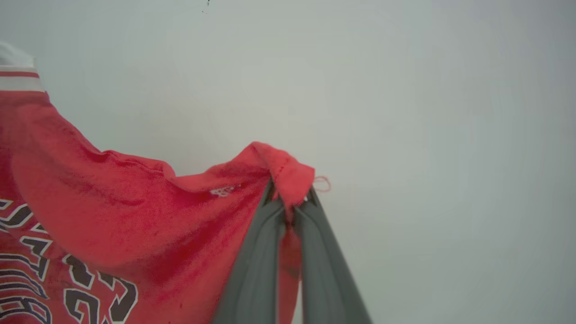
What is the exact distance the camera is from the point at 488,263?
350 mm

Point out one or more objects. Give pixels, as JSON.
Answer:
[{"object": "loose red thread", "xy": [321, 183]}]

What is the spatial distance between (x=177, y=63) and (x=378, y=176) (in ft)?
1.341

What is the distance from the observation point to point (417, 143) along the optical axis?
386 mm

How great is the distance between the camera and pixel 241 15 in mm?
426

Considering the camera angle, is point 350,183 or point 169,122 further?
point 169,122

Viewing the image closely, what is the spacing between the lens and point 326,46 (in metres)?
0.411

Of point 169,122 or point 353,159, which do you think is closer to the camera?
point 353,159

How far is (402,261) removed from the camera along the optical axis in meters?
0.383

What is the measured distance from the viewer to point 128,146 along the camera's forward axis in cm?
48.6

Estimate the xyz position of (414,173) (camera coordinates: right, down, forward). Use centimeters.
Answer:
(22.0, 2.5, 37.4)

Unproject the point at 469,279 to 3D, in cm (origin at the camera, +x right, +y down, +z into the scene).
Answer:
(31.9, 21.1, 36.5)

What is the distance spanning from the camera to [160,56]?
0.408 meters

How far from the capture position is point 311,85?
1.345ft

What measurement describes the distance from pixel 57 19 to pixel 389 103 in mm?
722

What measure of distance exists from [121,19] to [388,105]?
1.745 ft

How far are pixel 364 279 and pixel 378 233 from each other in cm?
10.8
